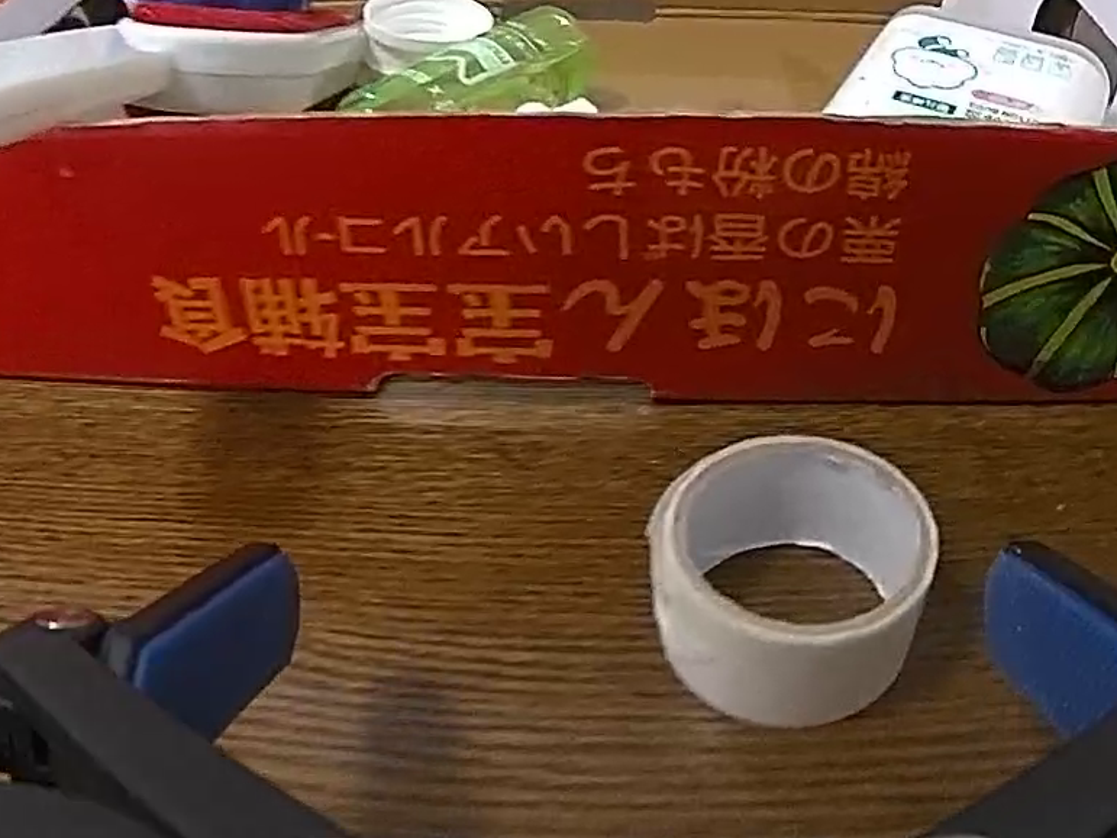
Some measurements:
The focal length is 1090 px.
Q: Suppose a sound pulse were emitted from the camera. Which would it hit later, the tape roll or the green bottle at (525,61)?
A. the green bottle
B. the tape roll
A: A. the green bottle
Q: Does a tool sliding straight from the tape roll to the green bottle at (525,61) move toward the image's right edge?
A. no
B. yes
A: A. no
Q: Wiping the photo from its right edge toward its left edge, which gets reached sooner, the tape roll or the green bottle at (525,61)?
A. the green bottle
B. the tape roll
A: B. the tape roll
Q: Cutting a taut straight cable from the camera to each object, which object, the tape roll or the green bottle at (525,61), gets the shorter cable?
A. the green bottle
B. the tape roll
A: B. the tape roll
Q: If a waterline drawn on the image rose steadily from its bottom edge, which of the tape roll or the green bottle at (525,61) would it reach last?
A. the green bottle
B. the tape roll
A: A. the green bottle
